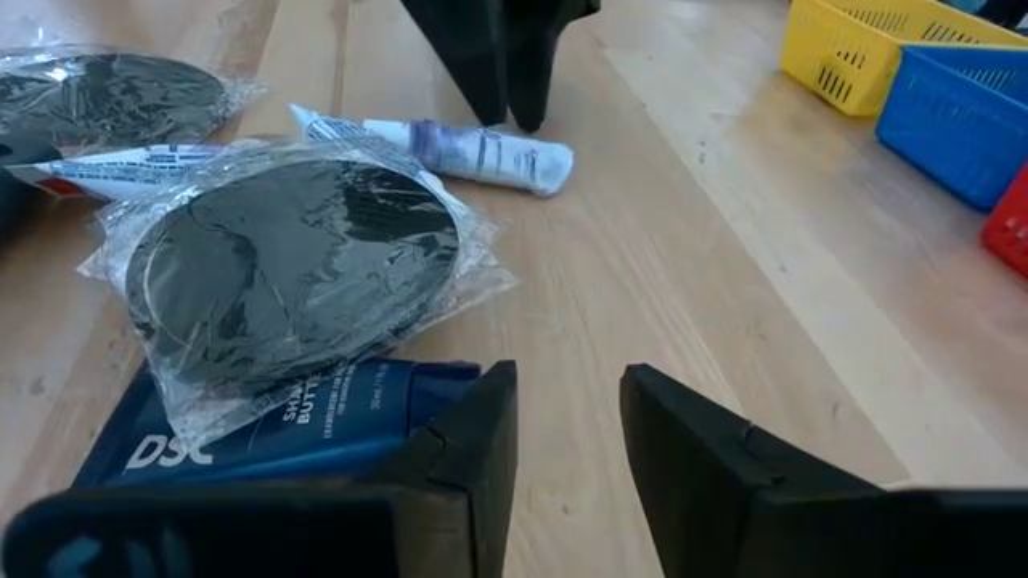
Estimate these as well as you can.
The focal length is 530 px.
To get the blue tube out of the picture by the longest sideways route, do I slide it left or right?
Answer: right
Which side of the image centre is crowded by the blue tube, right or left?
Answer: left
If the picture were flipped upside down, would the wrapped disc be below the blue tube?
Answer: yes
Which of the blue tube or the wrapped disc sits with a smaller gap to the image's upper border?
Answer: the wrapped disc
